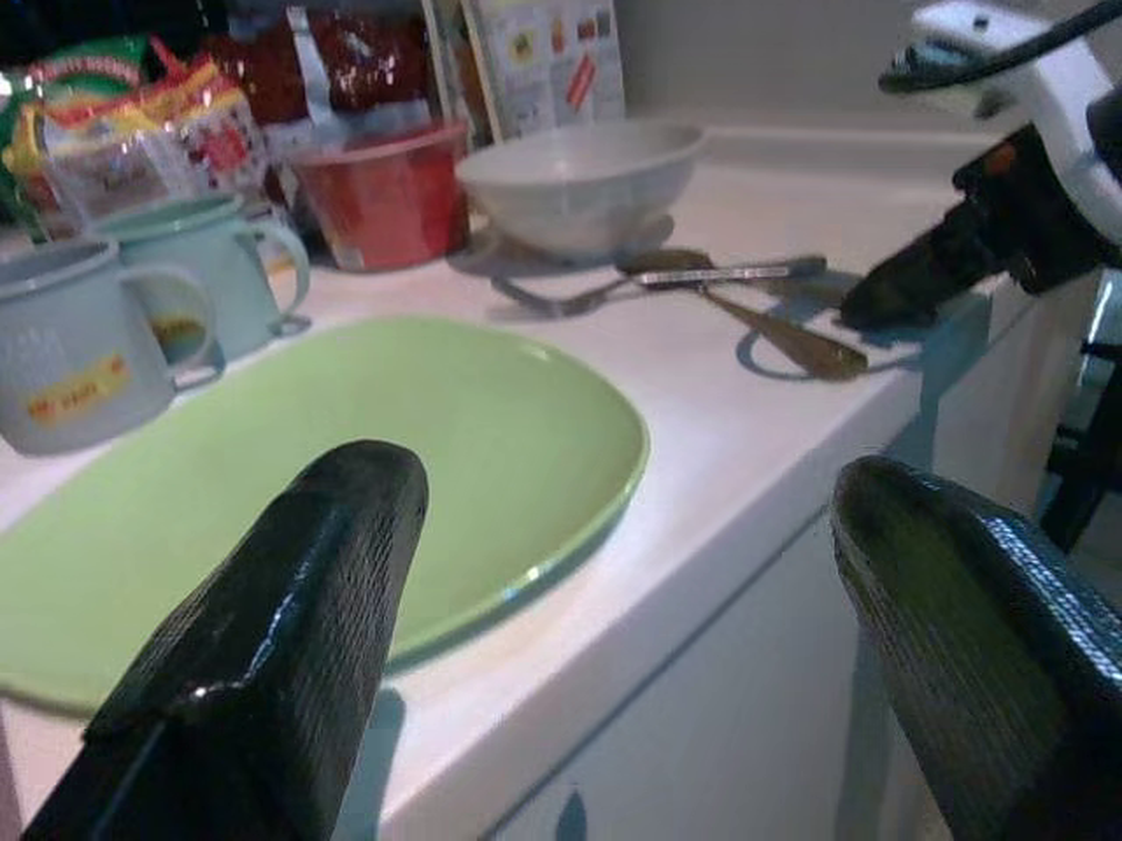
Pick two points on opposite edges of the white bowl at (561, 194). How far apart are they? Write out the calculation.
Physical size ~ 12.5 cm
Opposite edges: (478, 204), (688, 180)
Apparent size = sqrt((688 - 478)**2 + (204 - 180)**2) = 211 px
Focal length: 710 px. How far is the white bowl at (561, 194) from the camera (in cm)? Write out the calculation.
Distance = focal length * physical size / apparent size = 710 * 12.5 / 211 = 42.1 cm
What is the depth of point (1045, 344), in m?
0.496
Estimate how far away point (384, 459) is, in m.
0.091
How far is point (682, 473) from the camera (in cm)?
25.5
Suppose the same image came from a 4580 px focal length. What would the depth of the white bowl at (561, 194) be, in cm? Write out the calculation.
Distance = focal length * physical size / apparent size = 4580 * 12.5 / 211 = 271.3 cm
